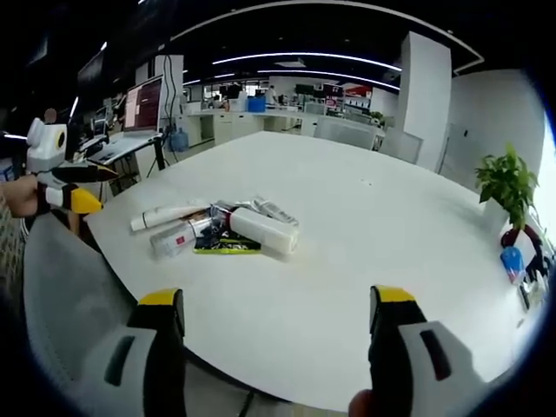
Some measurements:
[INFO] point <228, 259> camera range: 28.1 centimeters
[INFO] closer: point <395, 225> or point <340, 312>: Point <340, 312>
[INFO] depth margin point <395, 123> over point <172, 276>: 191.2 centimeters
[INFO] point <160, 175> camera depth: 55.5 centimeters
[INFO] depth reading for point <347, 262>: 28.3 centimeters
